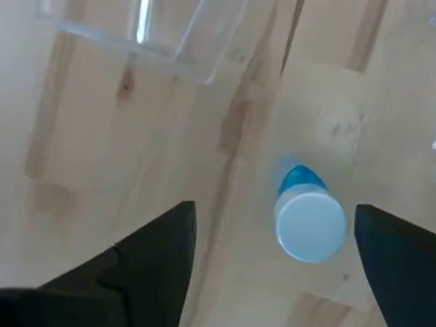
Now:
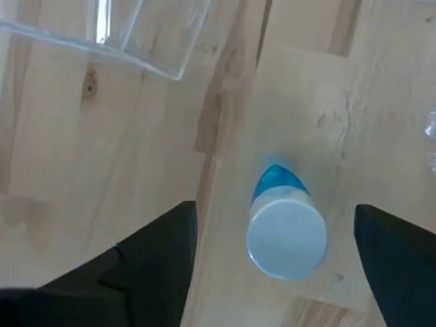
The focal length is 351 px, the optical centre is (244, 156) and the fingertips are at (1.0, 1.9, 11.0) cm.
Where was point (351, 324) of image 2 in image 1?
[353, 322]
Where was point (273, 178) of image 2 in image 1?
[297, 176]
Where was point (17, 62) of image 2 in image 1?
[61, 57]
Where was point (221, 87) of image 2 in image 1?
[247, 95]
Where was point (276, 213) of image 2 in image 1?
[303, 206]
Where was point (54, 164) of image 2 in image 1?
[87, 156]
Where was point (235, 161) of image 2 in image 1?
[254, 163]
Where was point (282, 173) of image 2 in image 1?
[305, 172]
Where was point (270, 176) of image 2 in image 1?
[294, 174]
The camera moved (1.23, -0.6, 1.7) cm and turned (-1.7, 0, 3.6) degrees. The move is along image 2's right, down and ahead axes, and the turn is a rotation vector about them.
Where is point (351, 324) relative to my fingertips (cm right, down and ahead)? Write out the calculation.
Match in image 1: (353, 322)
Lens distortion: small
With the camera's turn undone = (353, 322) rotated by (1.7, 0, -3.6) degrees = (361, 302)
Disparity in y = 302 − 324 = -22 px
Pixels from centre = 302 − 156 = 146 px
Depth = (focal length × move down − pixels from centre × move ahead) / disparity = (351 × (-0.6) − 146 × 1.7) / (-22) = (-210.6 − 248.2) / (-22) = -458.8 / (-22) = 20.9 cm
Right of the camera = (x − centre x) × depth / focal length = (351 − 244) × 20.9 / 351 = 6.4 cm
Down from the camera = (y − centre y) × depth / focal length = (324 − 156) × 20.9 / 351 = 10.0 cm
From the fingertips = (right, down, depth) − fingertips = (6.4, 10.0, 20.9) − (1.0, 1.9, 11.0) = (5.4, 8.1, 9.9) cm
If I closed now, would that point be between the fingertips? no
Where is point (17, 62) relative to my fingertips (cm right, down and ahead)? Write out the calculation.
Match in image 1: (61, 57)
Lens distortion: small
With the camera's turn undone = (61, 57) rotated by (1.7, 0, -3.6) degrees = (53, 58)
Disparity in x = 53 − 17 = 36 px
Pixels from centre = 53 − 244 = -191 px
Depth = (focal length × move right − pixels from centre × move ahead) / disparity = (351 × 1.23 − (-191) × 1.7) / 36 = (431.73 − (-324.7)) / 36 = 756.43 / 36 = 21.0 cm
Right of the camera ≈ -13.8 cm
Down from the camera ≈ -5.7 cm
From the fingertips = (right, down, depth) − fingertips = (-13.8, -5.7, 21.0) − (1.0, 1.9, 11.0) = (-14.8, -7.6, 10.0) cm
If I closed now, would that point be between the fingertips? no
